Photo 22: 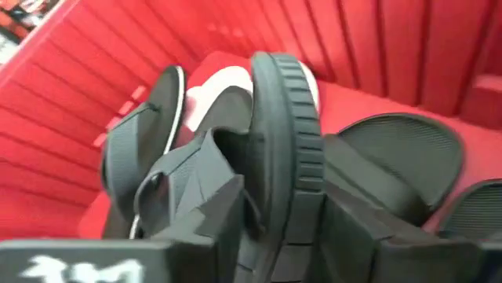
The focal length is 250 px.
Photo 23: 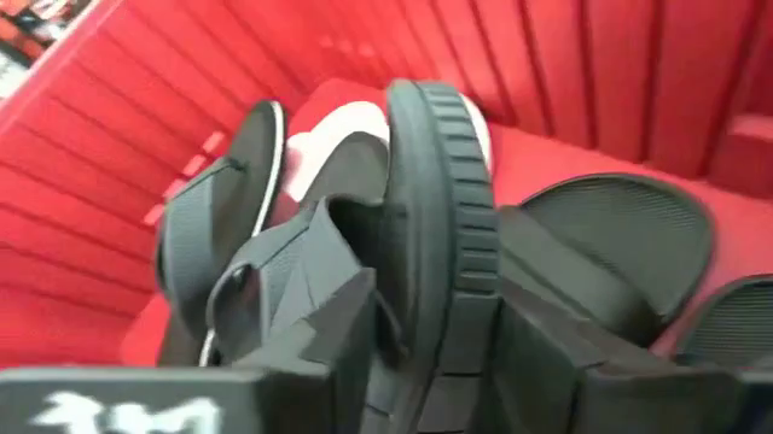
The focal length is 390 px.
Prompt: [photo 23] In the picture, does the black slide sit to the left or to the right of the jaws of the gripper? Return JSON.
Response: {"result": "right"}

